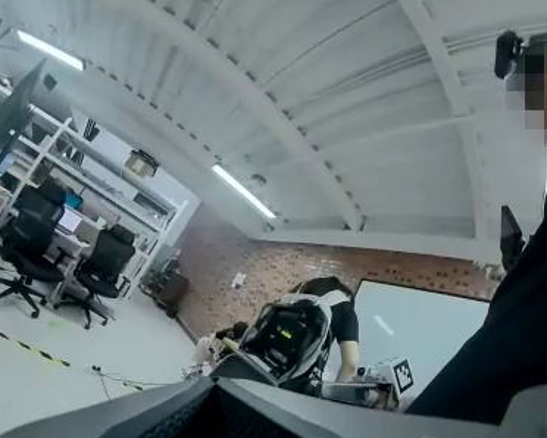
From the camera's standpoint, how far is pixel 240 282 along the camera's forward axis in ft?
12.634

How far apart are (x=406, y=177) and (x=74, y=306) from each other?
385.6cm

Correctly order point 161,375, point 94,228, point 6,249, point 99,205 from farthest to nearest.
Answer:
1. point 99,205
2. point 94,228
3. point 161,375
4. point 6,249

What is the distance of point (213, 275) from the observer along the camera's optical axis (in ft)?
15.219

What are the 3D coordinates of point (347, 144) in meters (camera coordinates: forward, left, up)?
(2.253, -0.737, 0.734)

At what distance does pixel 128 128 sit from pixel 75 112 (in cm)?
150.7

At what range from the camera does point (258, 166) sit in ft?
10.735

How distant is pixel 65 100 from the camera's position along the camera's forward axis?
2475mm

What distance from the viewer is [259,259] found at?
397.3cm

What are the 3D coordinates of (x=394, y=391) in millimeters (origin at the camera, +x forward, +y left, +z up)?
(299, -225, -270)

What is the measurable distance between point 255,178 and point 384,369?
2651 millimetres

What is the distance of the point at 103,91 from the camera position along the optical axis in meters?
2.516

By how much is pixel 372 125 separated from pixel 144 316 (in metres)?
4.115

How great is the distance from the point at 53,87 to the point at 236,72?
1.577 metres

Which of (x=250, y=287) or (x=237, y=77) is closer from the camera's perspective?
(x=237, y=77)

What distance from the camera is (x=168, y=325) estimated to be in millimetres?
3513

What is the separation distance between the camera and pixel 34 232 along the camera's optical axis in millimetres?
1226

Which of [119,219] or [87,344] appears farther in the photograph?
[119,219]

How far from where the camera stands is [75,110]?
2.967m

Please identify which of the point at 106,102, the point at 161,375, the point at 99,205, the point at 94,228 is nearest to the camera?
the point at 161,375

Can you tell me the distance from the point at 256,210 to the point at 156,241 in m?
2.020

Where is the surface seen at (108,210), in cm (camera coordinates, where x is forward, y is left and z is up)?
(339.8, 299.9, 28.5)

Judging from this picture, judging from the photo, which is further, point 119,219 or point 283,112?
point 119,219
